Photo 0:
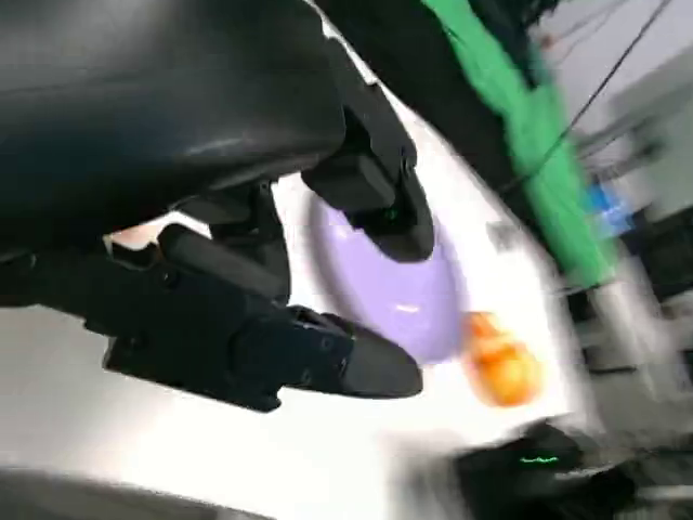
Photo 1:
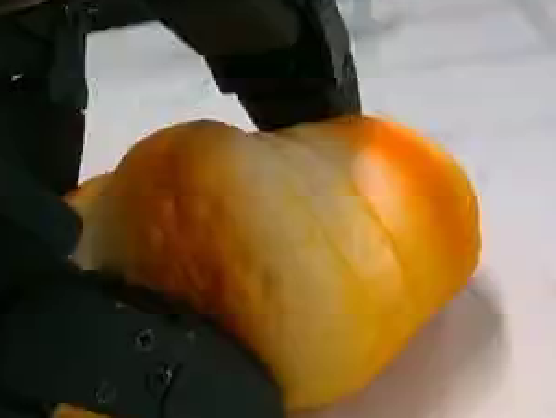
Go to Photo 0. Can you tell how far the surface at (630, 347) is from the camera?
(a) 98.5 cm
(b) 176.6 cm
(a)
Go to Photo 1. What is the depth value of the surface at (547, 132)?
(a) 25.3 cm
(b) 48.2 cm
(a)
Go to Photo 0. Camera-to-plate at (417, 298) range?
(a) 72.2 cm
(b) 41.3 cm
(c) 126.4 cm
(b)
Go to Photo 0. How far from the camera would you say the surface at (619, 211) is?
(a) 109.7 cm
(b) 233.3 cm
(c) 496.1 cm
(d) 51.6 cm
(a)
